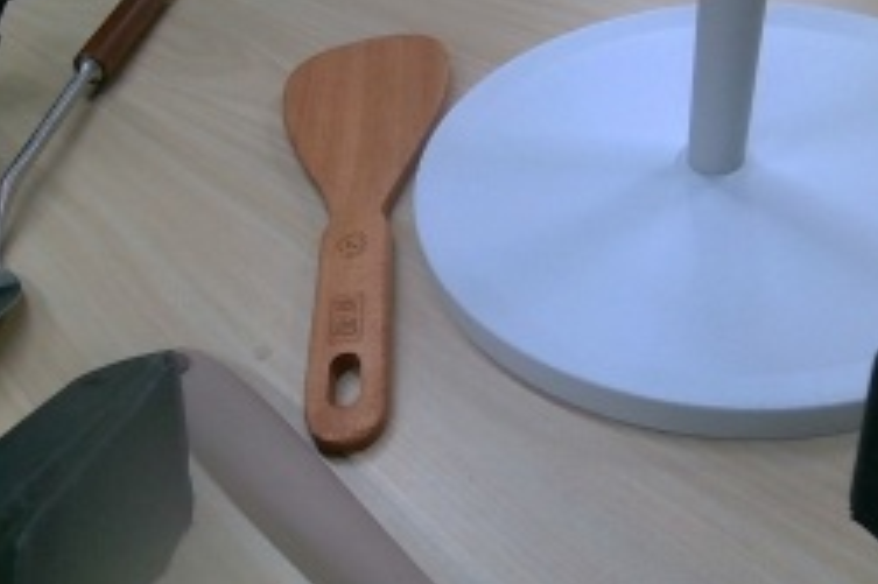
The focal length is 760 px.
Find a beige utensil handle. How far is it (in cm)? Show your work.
Position in the image: (348, 372)
Endpoints: (313, 332), (390, 332)
Size in pixels = 390 - 313 = 77 px
Real size ≈ 2.4 cm
Distance = focal length · real size / size in pixels = 760 · 2.4 / 77 = 23.7 cm
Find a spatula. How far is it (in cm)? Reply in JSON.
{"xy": [365, 92], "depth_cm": 32.3}
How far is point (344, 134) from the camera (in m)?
0.306
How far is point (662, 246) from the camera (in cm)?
22.9
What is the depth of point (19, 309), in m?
0.278
